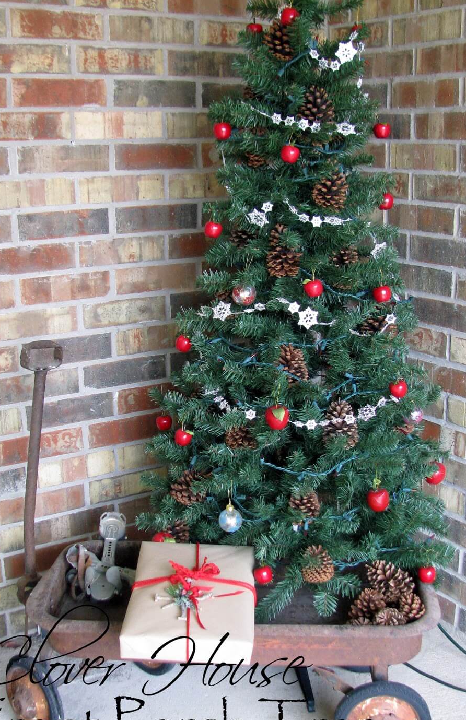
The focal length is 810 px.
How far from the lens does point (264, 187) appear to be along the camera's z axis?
77.7 inches

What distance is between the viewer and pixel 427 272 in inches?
89.0

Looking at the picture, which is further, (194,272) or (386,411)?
(194,272)

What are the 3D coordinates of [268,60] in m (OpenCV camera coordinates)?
(0.08, -0.72, 1.92)

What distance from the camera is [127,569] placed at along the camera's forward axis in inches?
84.3

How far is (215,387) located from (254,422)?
13 centimetres

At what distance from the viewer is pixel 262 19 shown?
214 centimetres

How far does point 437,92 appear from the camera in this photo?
2.15m

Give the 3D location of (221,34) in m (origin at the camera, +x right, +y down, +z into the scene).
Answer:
(-0.03, -0.94, 2.30)

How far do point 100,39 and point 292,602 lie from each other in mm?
1545

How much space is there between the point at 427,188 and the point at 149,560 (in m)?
1.23

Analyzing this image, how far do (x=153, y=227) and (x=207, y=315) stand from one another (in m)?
0.41

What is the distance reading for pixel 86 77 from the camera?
2144 millimetres

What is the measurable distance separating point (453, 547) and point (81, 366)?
43.8 inches

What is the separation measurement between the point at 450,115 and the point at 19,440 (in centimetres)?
146

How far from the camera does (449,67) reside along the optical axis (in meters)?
2.11

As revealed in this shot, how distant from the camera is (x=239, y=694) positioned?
6.92 feet

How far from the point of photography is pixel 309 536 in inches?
79.4

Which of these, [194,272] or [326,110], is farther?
[194,272]

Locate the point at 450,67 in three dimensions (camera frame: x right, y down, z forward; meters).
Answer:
(0.57, -0.77, 2.10)
